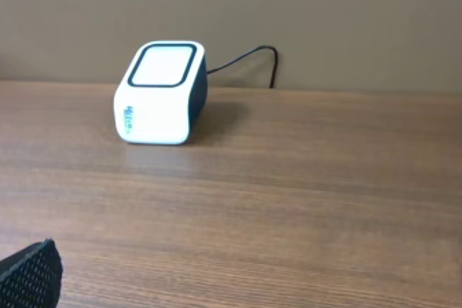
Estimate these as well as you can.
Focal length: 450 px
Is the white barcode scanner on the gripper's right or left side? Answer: left
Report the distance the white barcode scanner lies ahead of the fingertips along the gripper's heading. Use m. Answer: 0.398 metres
